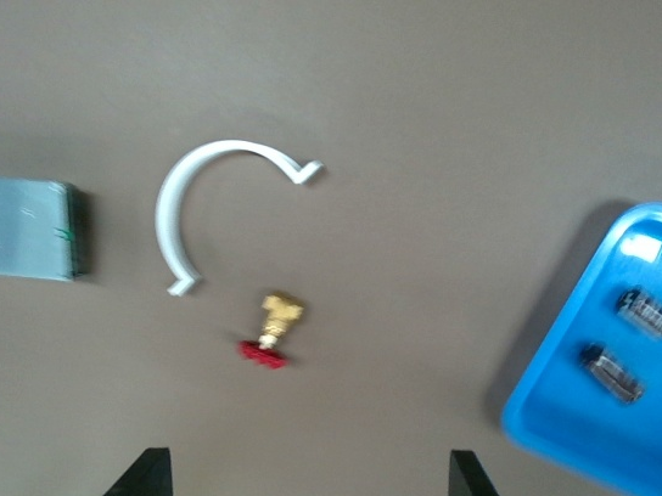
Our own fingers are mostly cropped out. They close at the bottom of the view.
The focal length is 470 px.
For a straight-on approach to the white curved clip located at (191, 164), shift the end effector 13.4 cm to the left and 16.4 cm up.
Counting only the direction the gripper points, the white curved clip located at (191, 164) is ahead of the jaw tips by 30.8 cm.
